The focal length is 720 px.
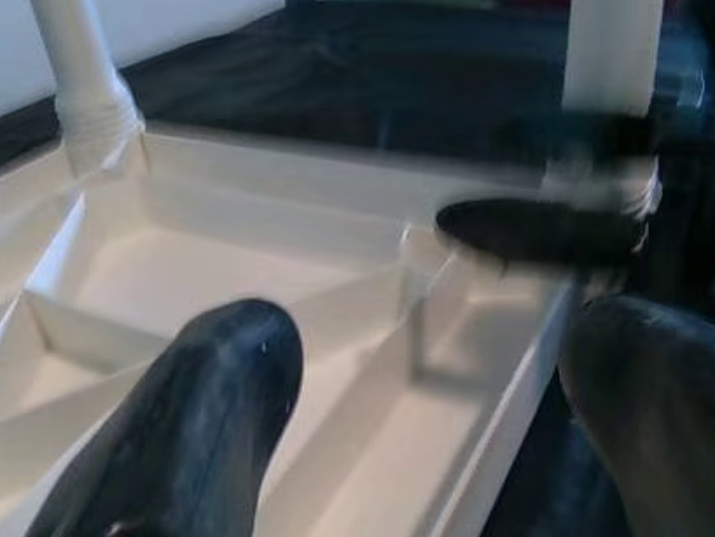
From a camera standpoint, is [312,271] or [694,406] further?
[312,271]

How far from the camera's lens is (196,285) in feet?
1.112

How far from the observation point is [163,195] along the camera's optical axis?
0.393 metres

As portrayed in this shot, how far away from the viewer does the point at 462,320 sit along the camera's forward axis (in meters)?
0.281

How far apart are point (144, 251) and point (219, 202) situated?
47 mm

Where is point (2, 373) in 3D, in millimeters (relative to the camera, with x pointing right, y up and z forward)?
(-140, -42, 283)

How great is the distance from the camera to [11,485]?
0.239 m

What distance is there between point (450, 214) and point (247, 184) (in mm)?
138

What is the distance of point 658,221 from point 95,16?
1.094ft

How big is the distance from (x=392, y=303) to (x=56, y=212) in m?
0.201

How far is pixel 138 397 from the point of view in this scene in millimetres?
72

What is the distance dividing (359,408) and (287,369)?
0.149 m

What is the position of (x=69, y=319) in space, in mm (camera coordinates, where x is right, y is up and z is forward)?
(-120, -21, 299)

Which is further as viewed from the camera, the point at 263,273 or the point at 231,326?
the point at 263,273

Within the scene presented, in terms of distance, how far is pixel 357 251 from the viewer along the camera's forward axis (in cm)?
33.5

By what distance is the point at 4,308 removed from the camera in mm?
318

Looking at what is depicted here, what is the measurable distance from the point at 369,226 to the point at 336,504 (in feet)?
0.487

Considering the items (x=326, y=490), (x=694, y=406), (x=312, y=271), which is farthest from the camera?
(x=312, y=271)

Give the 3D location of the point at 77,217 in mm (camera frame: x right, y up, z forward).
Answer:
(-145, 26, 372)

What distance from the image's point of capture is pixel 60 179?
40.4cm

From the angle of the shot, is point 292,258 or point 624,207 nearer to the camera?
point 624,207

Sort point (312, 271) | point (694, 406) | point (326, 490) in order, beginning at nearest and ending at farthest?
point (694, 406)
point (326, 490)
point (312, 271)

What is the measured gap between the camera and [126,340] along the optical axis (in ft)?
0.928
